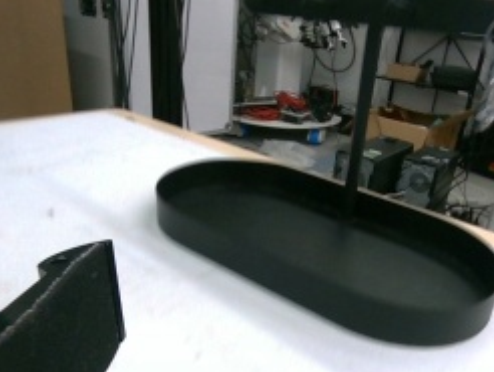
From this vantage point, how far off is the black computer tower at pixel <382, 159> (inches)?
64.2 inches

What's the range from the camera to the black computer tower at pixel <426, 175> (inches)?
66.0 inches

